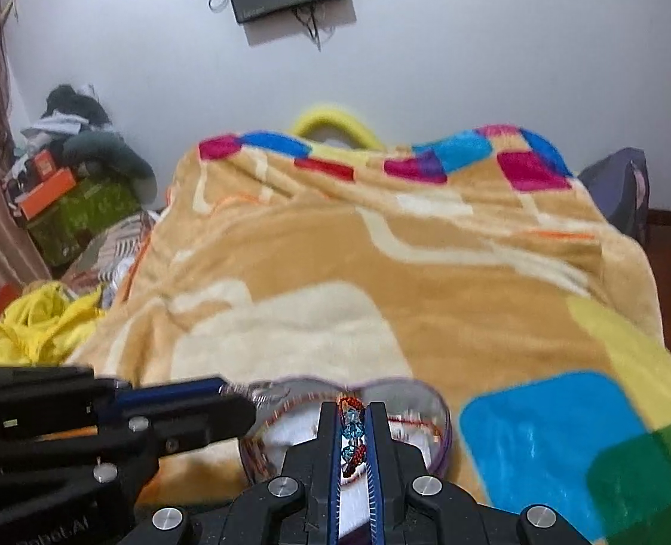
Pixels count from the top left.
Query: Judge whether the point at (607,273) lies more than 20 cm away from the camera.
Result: yes
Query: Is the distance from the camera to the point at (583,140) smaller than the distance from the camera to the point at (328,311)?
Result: no
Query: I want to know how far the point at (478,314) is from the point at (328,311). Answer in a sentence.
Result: They're about 10.8 cm apart.
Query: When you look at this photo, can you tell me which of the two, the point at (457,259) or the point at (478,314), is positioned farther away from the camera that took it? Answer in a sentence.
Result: I'd go with the point at (457,259).
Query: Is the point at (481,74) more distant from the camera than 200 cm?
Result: no
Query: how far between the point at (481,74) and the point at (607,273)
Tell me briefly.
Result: Close to 105.8 cm.
